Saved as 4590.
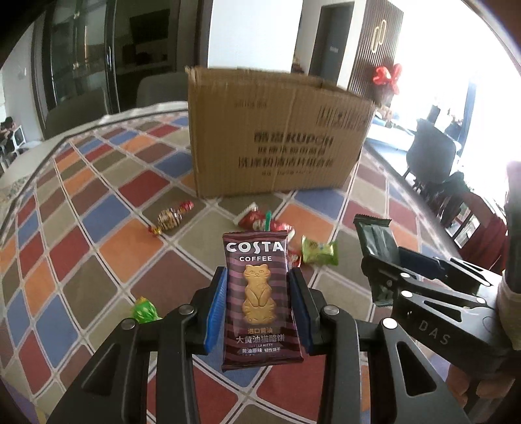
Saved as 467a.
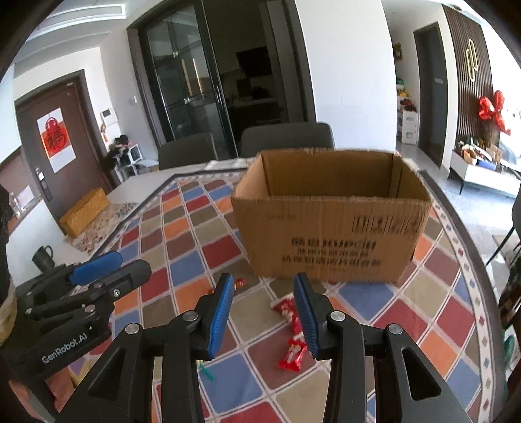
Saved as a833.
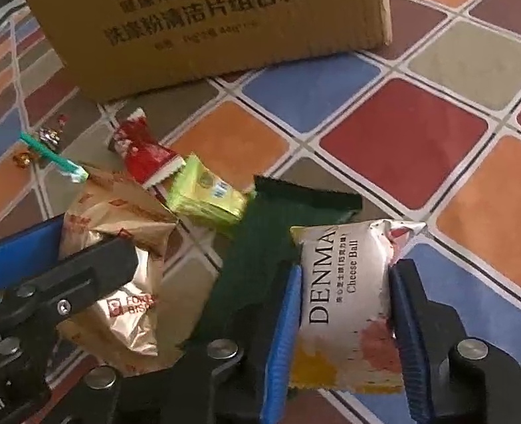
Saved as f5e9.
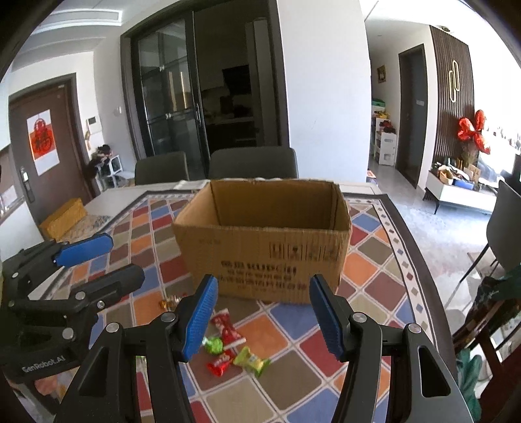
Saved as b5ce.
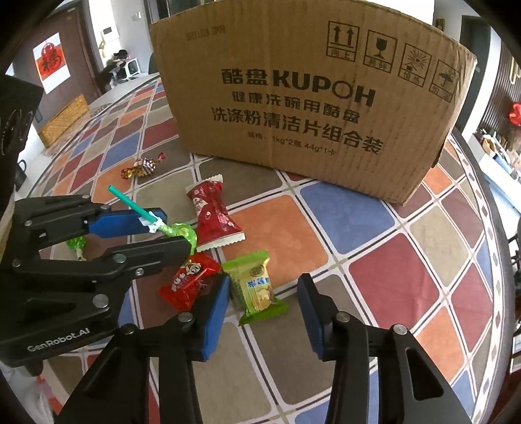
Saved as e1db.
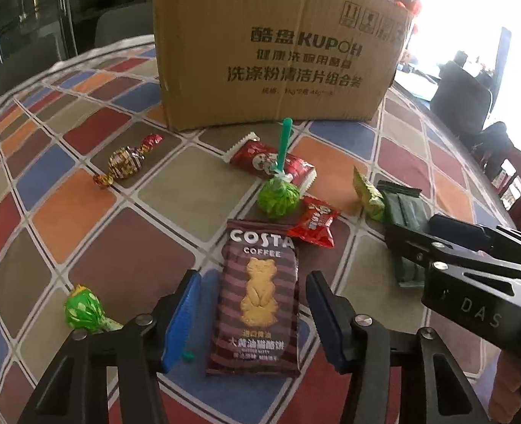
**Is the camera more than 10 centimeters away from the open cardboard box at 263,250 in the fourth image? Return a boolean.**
true

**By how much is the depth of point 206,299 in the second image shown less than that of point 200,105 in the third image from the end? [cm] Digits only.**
133.1

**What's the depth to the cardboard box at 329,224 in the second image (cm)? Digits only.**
21.0

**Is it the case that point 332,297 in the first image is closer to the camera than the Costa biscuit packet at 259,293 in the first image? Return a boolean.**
false

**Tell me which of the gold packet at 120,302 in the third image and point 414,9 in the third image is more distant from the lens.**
point 414,9 in the third image

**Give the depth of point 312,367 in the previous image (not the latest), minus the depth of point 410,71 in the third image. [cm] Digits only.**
-12.3

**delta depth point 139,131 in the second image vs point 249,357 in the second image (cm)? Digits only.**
146.7

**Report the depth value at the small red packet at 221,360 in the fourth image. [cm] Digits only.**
22.0

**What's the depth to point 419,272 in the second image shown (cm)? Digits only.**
25.0

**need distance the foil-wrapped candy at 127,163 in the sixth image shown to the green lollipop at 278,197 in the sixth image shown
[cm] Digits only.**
11.2

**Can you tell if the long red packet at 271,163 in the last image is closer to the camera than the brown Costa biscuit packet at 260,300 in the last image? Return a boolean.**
false

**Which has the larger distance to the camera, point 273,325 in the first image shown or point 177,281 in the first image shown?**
point 177,281 in the first image shown

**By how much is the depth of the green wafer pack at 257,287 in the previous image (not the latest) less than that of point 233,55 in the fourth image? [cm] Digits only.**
240.5

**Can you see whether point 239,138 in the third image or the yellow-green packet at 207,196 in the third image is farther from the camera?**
point 239,138 in the third image

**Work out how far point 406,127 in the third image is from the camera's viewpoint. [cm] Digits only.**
19.9

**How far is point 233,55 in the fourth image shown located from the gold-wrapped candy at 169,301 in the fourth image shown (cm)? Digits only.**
377.1

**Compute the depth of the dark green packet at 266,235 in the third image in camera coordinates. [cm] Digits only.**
17.1

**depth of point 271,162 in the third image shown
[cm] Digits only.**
21.6

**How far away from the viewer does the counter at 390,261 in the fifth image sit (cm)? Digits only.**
13.0

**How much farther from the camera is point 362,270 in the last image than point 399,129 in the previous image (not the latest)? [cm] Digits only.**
4.3

